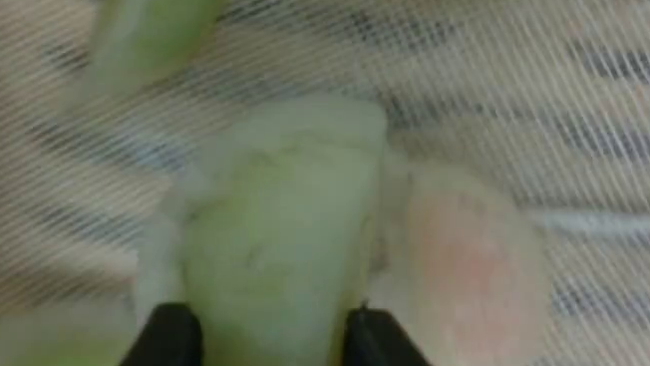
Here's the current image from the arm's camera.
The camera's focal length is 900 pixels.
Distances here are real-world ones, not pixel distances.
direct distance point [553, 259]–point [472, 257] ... 1.4 centimetres
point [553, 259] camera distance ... 15.5 centimetres
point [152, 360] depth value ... 9.8 centimetres
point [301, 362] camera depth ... 10.9 centimetres
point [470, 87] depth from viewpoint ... 15.2 centimetres
